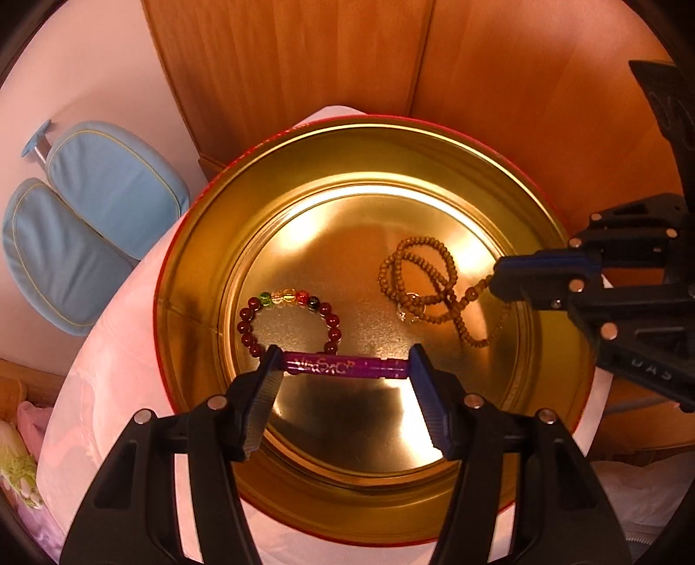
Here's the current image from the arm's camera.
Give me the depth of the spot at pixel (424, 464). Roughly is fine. 15 cm
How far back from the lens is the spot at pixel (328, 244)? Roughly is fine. 21 cm
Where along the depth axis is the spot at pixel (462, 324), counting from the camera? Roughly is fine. 19 cm
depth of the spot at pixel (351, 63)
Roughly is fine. 26 cm
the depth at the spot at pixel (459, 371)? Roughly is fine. 18 cm
